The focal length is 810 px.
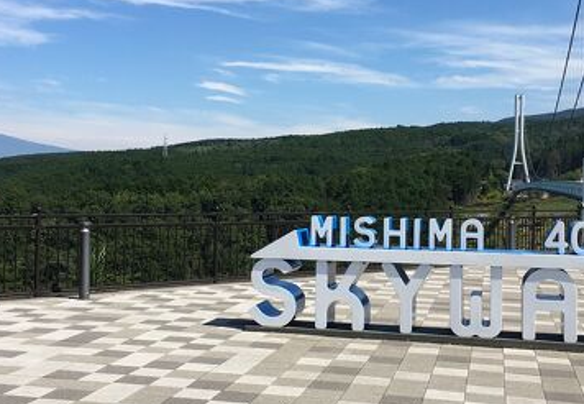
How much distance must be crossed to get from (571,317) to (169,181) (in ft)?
129

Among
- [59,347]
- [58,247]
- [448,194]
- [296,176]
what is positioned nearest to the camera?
[59,347]

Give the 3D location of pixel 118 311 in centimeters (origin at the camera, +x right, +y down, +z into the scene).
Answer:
(-224, 141, 1044)

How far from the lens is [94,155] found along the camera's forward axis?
64.7 metres

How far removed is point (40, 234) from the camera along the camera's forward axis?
37.1 ft

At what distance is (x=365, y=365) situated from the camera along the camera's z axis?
7.52 meters

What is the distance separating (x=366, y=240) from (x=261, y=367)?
2361 millimetres

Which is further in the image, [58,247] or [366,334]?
[58,247]

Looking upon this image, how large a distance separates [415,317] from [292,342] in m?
2.18

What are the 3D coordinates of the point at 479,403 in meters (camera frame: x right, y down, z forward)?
(1.45, 1.55, 6.29)

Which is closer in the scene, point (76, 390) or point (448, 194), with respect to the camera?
point (76, 390)

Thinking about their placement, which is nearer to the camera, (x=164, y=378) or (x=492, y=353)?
(x=164, y=378)

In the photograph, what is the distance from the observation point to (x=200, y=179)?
4804cm

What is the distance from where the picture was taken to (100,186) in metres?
46.5

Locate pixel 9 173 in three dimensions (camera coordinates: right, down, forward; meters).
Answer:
(-20.90, -2.12, 59.33)

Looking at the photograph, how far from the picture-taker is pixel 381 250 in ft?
29.2

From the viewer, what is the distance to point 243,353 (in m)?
7.96

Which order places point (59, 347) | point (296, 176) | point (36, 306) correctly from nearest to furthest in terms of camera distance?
point (59, 347)
point (36, 306)
point (296, 176)

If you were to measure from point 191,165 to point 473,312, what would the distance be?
198 feet

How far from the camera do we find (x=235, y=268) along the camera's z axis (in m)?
15.1

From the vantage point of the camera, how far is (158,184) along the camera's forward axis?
44353mm

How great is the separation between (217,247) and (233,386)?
688cm

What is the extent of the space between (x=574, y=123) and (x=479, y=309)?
51250 millimetres
